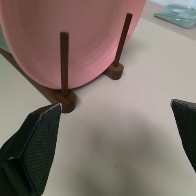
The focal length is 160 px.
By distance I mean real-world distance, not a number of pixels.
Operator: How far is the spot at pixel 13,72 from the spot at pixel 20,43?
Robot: Around 4.1 inches
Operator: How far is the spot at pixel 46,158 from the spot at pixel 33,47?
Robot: Around 4.9 inches
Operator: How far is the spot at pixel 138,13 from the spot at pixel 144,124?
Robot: Around 6.7 inches
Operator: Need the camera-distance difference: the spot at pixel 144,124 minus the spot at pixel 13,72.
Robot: Around -1.4 inches
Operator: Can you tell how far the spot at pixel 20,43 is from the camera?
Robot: Around 5.6 inches
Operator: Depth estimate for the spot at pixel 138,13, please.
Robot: Around 9.7 inches
